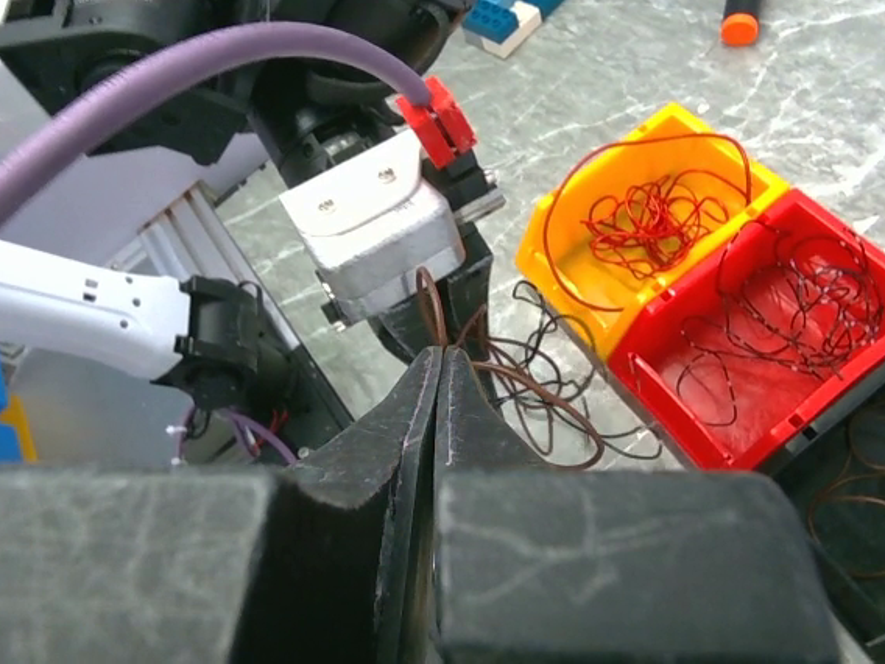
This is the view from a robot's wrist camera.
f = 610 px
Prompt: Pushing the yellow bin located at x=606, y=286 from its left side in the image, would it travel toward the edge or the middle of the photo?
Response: The edge.

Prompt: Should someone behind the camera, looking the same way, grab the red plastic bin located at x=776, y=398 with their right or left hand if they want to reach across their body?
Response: Left.

